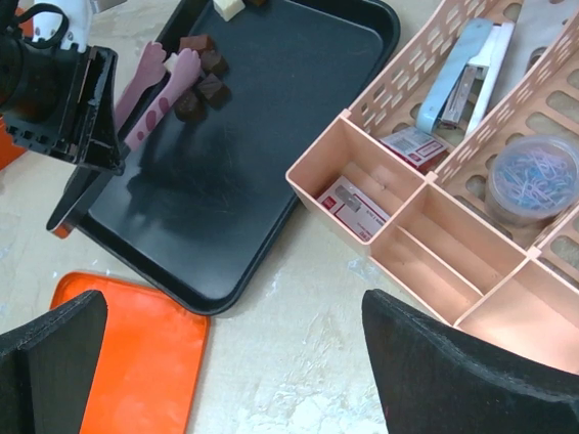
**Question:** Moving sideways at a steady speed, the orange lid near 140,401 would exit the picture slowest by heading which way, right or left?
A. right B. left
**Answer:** A

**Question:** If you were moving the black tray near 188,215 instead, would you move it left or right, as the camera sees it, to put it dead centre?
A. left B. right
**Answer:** B

